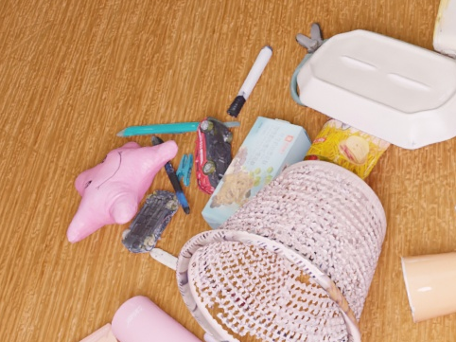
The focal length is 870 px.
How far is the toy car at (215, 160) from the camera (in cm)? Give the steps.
Endpoints: (211, 116), (209, 194)
True size ≈ 11.1 cm
Size in the image = √((211 - 209)² + (194 - 116)²) = 78 px
Distance = focal length · true size / size in the image = 870 · 11.1 / 78 = 123.8 cm
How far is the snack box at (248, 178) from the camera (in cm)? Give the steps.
Endpoints: (282, 119), (215, 228)
True size ≈ 17.5 cm
Size in the image = √((282 - 215)² + (228 - 119)²) = 128 px
Distance = focal length · true size / size in the image = 870 · 17.5 / 128 = 118.9 cm
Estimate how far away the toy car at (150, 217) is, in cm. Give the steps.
Endpoints: (171, 191), (131, 252)
True size ≈ 10.2 cm
Size in the image = √((171 - 131)² + (252 - 191)²) = 73 px
Distance = focal length · true size / size in the image = 870 · 10.2 / 73 = 121.6 cm
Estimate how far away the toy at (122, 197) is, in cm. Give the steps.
Endpoints: (66, 231), (178, 148)
True size ≈ 20.1 cm
Size in the image = √((178 - 66)² + (231 - 148)²) = 139 px
Distance = focal length · true size / size in the image = 870 · 20.1 / 139 = 125.8 cm
